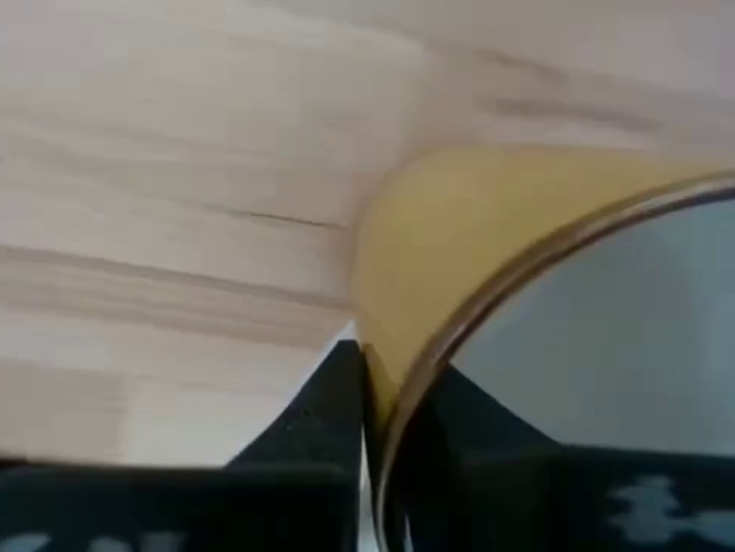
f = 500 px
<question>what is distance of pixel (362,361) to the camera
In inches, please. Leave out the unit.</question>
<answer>3.6</answer>
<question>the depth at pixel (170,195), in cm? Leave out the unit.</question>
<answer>16.8</answer>
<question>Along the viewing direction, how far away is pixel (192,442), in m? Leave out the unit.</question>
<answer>0.202</answer>
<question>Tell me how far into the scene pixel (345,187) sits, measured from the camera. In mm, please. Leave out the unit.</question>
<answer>173</answer>
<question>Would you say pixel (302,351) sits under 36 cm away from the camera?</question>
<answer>Yes.</answer>
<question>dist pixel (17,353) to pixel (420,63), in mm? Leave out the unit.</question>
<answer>184</answer>
